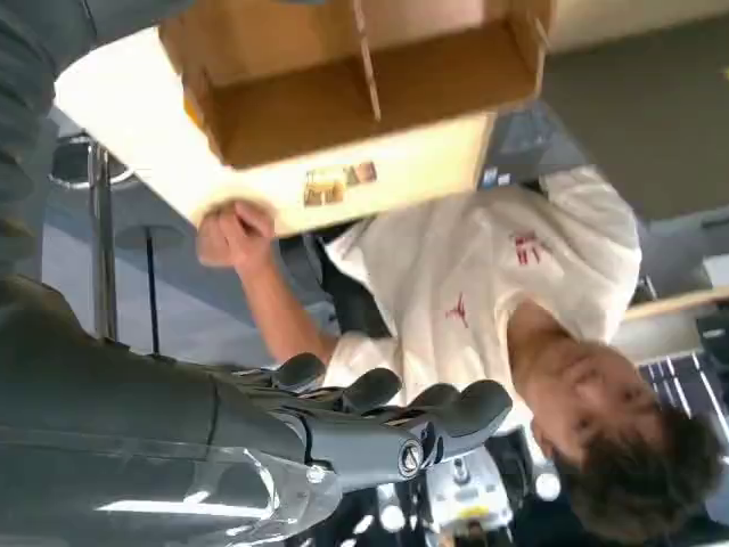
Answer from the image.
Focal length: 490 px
### Let me know the depth of point column 592, row 429. Answer in a sentence.
From the lens, point column 592, row 429 is about 0.64 m away.

### Is point column 617, row 217 more than 2 m from where the picture was taken? (yes/no)
No

### Which is closest to the camera between point column 127, row 207 and point column 619, row 462? Answer in a sentence.
The nearer to the camera, of point column 127, row 207 and point column 619, row 462, is point column 619, row 462.

### What distance separates point column 688, row 286 from the camera? Answer in a sentence.
The range from the camera to point column 688, row 286 is 2.55 m.

### How far does point column 537, row 478 lie from the point of view of this shot? Answer in a sentence.
From the viewpoint of this photo, point column 537, row 478 is 1.80 m away.

